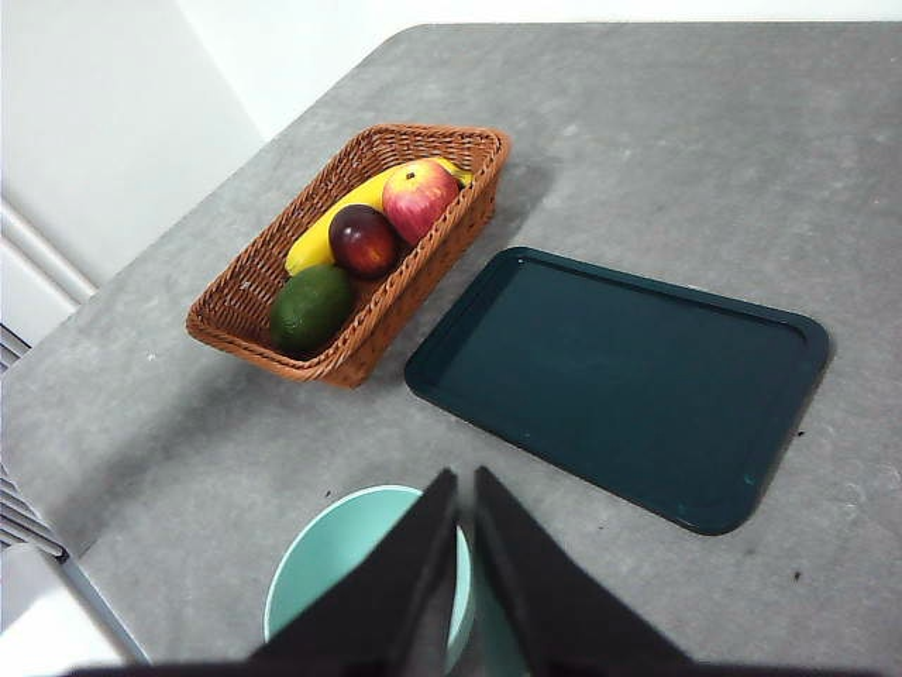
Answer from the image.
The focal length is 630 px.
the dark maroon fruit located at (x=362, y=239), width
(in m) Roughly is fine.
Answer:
0.06
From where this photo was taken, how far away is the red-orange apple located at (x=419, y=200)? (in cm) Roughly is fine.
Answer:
54
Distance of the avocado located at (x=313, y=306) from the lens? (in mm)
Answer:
516
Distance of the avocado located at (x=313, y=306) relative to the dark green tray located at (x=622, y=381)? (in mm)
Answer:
250
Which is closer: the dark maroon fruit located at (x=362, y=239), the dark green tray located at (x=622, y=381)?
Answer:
dark green tray
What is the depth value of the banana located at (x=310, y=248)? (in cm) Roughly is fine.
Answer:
58
